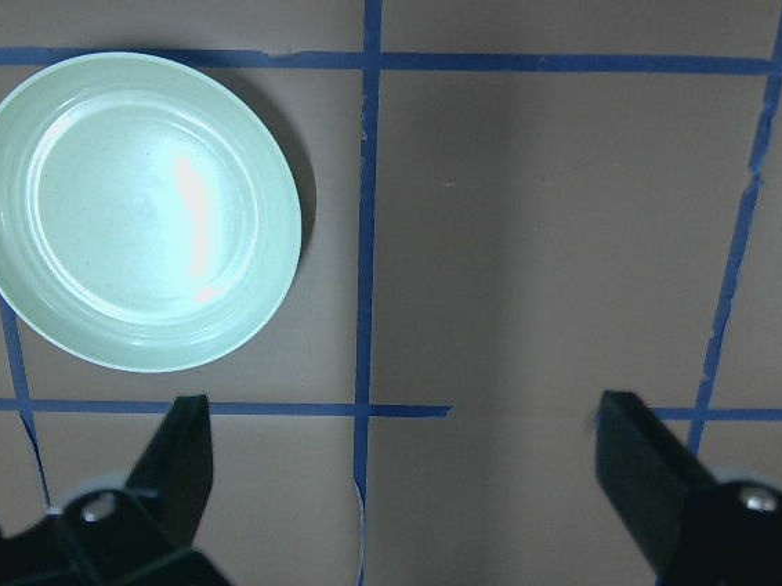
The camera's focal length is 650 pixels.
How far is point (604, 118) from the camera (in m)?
0.387
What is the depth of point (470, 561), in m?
0.499
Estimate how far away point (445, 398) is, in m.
0.451
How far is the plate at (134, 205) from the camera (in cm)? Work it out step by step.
True span ≈ 19.5 cm
Opposite edges: (13, 91), (254, 332)
Apparent span = √((254 − 13)² + (332 − 91)²) = 341 px
Distance from the camera = focal length × true span ÷ apparent span = 650 × 19.5 ÷ 341 = 37.2 cm
